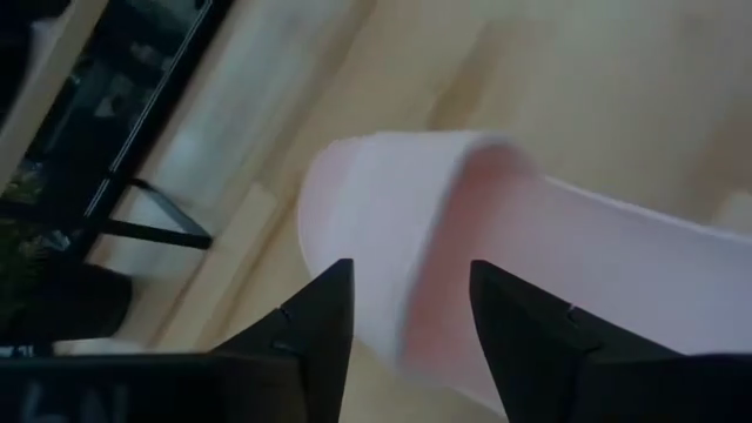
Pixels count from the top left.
Does a leftward nudge carry the plant near (21, 252) toward the centre or away from the centre of the image?
away from the centre
If the pale pink slide near (424, 201) gets picked up only if it is not farther from the camera than the plant near (21, 252), does the pale pink slide near (424, 201) get picked up?
yes
If the pale pink slide near (424, 201) slid steadily rightward across the picture while the plant near (21, 252) stayed put, would their side-to-side gap shrink at first?
no
If a function returns true when its first argument is nearer the camera, does `check(the pale pink slide near (424, 201), the plant near (21, 252))` return true?
yes
